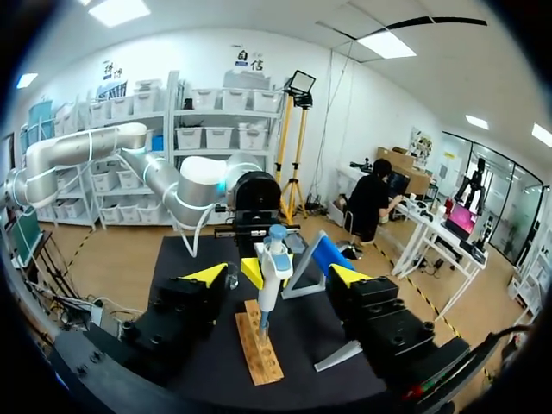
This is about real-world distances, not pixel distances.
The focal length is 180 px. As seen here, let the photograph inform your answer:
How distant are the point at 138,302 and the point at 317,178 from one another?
2.841 meters

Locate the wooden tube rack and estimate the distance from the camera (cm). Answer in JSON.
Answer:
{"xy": [260, 346], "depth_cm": 32.8}

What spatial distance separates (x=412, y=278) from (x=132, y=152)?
2.560 metres

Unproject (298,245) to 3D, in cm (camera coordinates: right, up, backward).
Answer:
(8.6, -19.4, -79.9)

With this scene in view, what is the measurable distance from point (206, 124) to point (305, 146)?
140.5cm

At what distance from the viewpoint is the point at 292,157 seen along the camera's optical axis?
256.4cm

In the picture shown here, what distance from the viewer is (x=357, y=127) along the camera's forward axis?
2.673m

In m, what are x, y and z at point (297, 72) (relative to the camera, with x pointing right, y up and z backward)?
(0.165, 1.169, -1.345)

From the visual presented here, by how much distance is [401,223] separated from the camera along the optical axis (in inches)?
111.99

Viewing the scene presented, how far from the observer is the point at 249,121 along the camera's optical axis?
2008 mm

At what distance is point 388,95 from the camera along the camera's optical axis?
2.569 metres

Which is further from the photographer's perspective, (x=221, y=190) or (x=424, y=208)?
(x=424, y=208)

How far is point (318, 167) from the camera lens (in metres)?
2.767

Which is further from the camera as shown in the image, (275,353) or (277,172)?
(277,172)

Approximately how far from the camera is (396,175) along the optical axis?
1.867m

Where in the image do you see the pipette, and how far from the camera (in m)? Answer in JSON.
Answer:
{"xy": [272, 276], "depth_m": 0.181}

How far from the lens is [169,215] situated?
1984 mm

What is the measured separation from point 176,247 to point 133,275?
115.4 centimetres

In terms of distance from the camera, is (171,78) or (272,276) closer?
(272,276)
